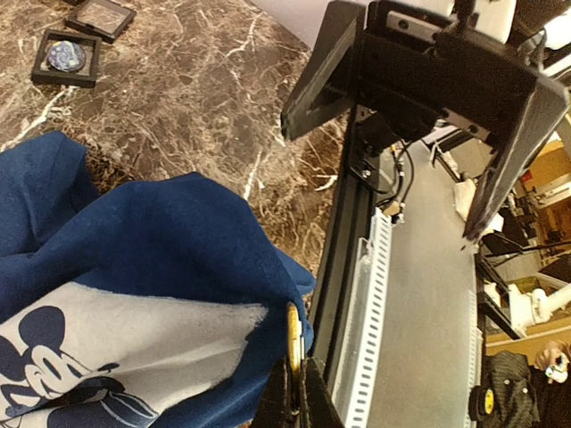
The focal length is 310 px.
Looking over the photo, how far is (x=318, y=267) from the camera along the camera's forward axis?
344mm

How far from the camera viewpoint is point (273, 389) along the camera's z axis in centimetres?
7.5

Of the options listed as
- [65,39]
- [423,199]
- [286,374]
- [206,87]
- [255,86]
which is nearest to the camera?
[286,374]

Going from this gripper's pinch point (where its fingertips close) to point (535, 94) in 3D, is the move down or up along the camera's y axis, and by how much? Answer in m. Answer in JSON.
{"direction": "up", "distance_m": 0.104}

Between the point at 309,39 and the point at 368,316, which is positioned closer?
the point at 368,316

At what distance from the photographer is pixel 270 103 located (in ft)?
1.301

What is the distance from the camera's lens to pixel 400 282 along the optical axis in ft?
1.418

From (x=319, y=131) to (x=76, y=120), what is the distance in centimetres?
32.7

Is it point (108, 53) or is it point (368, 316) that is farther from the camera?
point (368, 316)

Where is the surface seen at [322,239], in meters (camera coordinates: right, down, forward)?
(0.052, 0.032, 0.365)

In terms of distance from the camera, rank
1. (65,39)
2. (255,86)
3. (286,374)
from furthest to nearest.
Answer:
(255,86)
(65,39)
(286,374)

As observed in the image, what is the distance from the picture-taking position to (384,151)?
531mm

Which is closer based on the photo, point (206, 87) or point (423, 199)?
point (206, 87)

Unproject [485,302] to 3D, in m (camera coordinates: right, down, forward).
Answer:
(0.507, 0.221, 0.613)

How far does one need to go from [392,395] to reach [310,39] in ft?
2.030

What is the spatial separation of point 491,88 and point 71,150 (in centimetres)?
28.0

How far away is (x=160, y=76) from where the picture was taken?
303mm

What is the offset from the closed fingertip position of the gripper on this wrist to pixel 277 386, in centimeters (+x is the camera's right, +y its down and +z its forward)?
(-0.3, -0.6, -1.7)

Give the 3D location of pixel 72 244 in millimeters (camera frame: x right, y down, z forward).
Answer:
(-124, 19, 155)

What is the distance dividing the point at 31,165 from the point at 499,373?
96.7cm

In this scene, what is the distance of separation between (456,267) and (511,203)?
3294mm

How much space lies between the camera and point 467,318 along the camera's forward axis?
560mm

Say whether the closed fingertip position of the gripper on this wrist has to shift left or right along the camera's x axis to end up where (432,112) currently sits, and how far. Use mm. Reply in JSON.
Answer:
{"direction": "right", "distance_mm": 82}

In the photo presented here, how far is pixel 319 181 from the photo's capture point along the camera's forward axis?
0.401 meters

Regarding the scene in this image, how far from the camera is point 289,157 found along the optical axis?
38.0 centimetres

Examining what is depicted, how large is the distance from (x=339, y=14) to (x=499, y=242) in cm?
383.9

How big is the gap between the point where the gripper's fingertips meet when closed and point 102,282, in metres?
0.124
